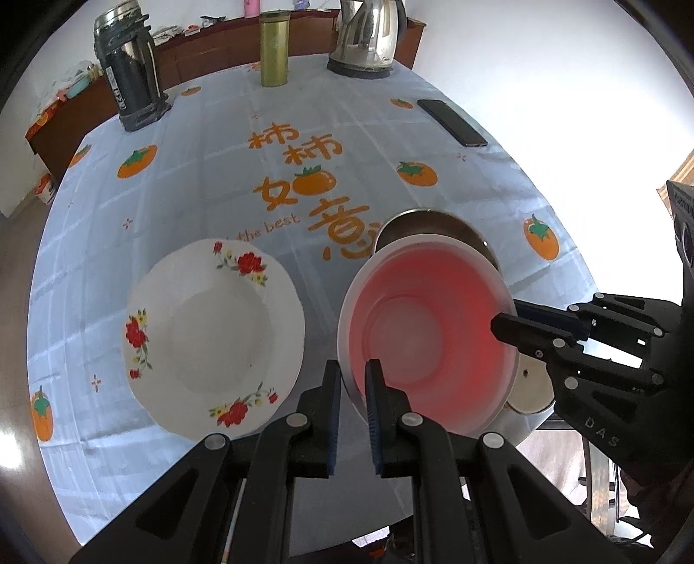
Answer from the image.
how much farther is point x=553, y=149 compared to the translucent pink bowl located at x=425, y=330
A rough figure will do. Tell me briefly.
Answer: Just about 65 centimeters.
how much farther is the small white enamel bowl located at x=531, y=391 compared to point x=179, y=382
A rough figure will do. Tell me briefly.
Answer: Just about 4 centimeters.
how much farther is point x=137, y=370 compared to point x=479, y=429
A rough figure will do. Tell me briefly.
Answer: Just about 4 centimeters.
Depth of point x=296, y=250 from the viewer? A rough figure will do. Tell me briefly.
Answer: The depth is 28 centimeters.
Distance of the white floral plate located at x=208, y=334 from the lens? A rough figure will do. Tell me briefly.
Answer: 22 centimeters.
Which object, the steel bowl located at x=430, y=221 or point x=342, y=356, has more distance to the camera? Tell me briefly.
Answer: I think the steel bowl located at x=430, y=221.
camera to point x=340, y=236 distance pls
A rough figure will do. Tell me briefly.
Answer: Roughly 29 centimeters.
